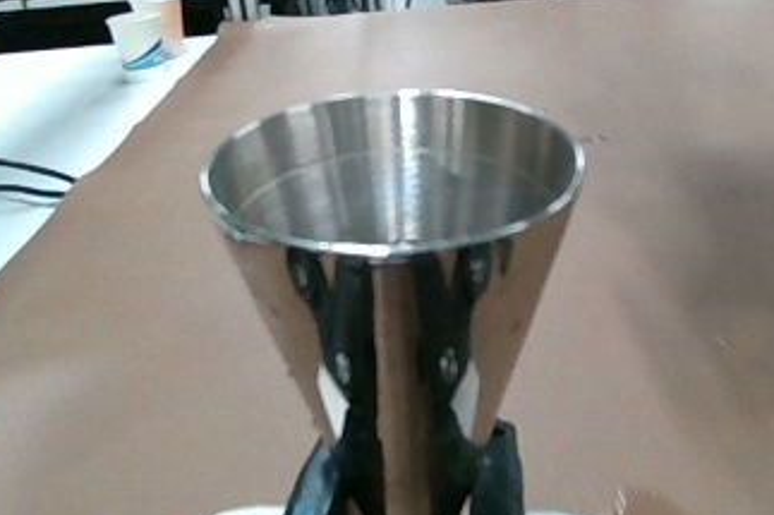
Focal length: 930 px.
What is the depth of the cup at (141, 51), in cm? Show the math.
Actual span: about 8.5 cm
Edges: (133, 13), (147, 76)
Span in the image = sqrt((147 - 133)^2 + (76 - 13)^2) = 65 px
Distance = focal length * actual span / span in the image = 930 * 8.5 / 65 = 121.6 cm
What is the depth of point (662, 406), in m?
0.47
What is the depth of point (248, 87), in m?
1.13
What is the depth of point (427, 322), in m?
0.10
